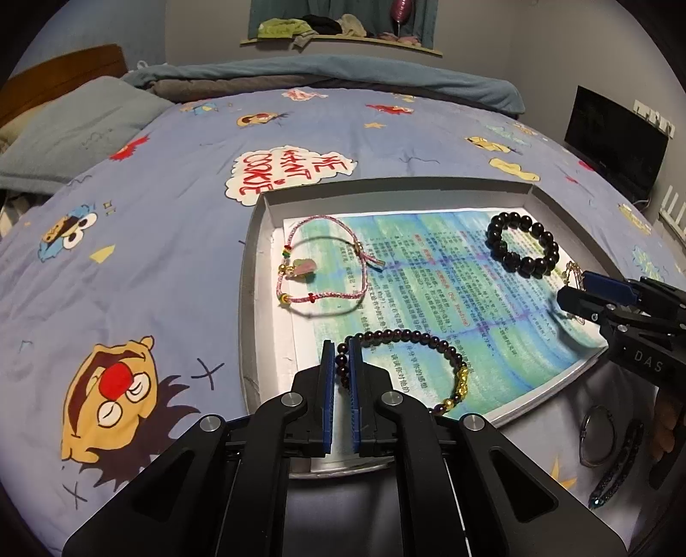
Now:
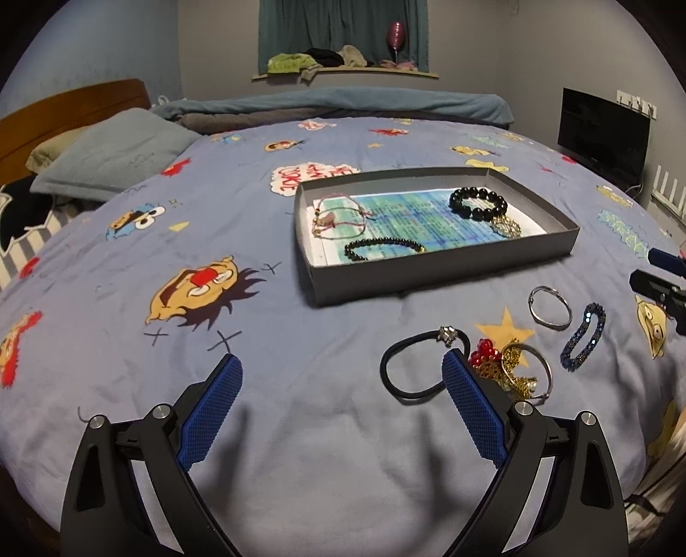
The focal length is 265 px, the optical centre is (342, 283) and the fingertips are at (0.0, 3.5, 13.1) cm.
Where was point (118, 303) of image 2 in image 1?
[32, 393]
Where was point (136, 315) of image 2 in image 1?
[52, 429]
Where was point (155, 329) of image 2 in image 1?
[72, 482]
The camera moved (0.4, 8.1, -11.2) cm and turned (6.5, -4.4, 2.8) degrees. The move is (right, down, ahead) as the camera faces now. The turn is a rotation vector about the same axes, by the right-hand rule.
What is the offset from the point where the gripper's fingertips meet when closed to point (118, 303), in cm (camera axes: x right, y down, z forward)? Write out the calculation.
Match in image 1: (32, 393)
Lens distortion: too large to triangulate
Depth: about 19.0 cm
Right of the camera: about -22.2 cm
Down from the camera: about 2.0 cm
From the fingertips = (right, down, depth) - fingertips = (-22.2, 2.0, 19.0) - (0.0, 3.5, 13.1) = (-22.2, -1.5, 5.9) cm
If I closed now, would that point be between the fingertips? no
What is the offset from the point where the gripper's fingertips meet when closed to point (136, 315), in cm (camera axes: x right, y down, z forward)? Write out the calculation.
Match in image 1: (52, 429)
Lens distortion: too large to triangulate
Depth: about 17.8 cm
Right of the camera: about -18.0 cm
Down from the camera: about 2.8 cm
From the fingertips = (right, down, depth) - fingertips = (-18.0, 2.8, 17.8) - (0.0, 3.5, 13.1) = (-18.0, -0.7, 4.7) cm
If I closed now, would that point be between the fingertips? no
